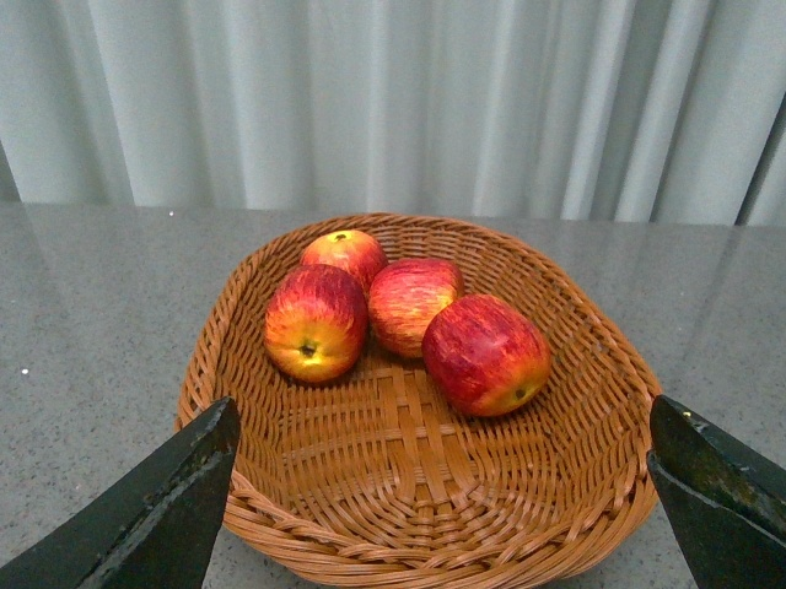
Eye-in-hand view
The streaked apple at (486, 356) is at a depth of 10.4 inches.
The horizontal and vertical correction to target the apple basket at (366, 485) is 0.9 inches left and 5.5 inches down.
In the gripper's forward direction, the gap from the tips to the apple basket measures 3.7 inches.
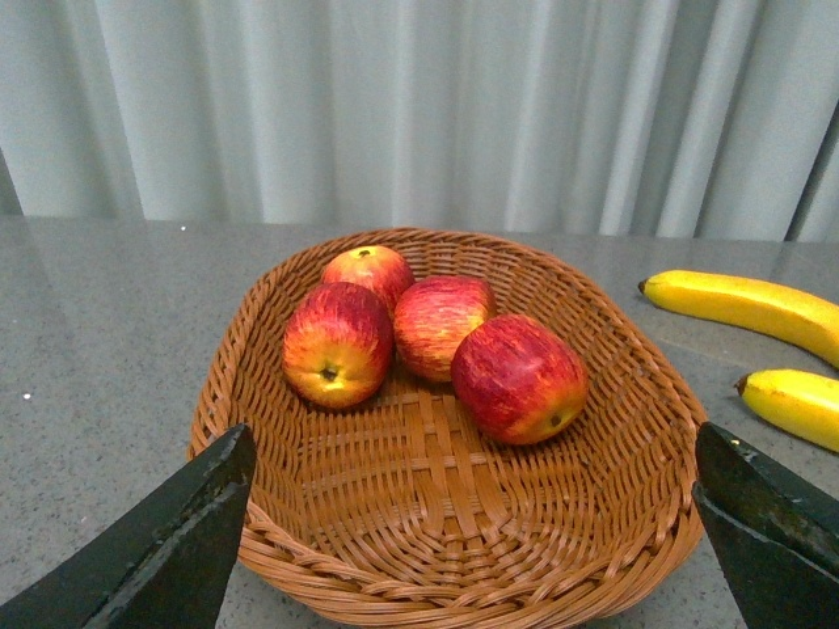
The curved banana at (779, 311) is at a depth of 16.9 inches.
The horizontal and vertical correction to target the apple basket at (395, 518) is 0.8 inches left and 5.4 inches down.
In the gripper's forward direction, the gap from the tips to the apple basket measures 3.7 inches.
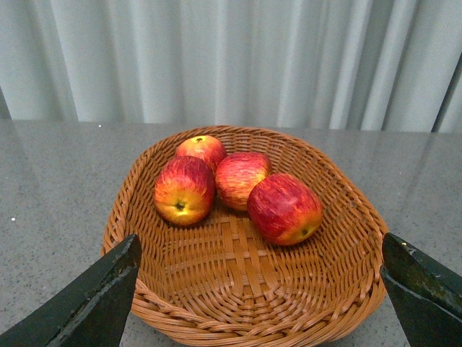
The apple basket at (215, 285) is at a depth of 9.9 inches.
The horizontal and vertical correction to target the apple basket is 0.9 inches left and 5.4 inches down.
In the gripper's forward direction, the gap from the tips to the streaked apple at (284, 209) measures 5.4 inches.
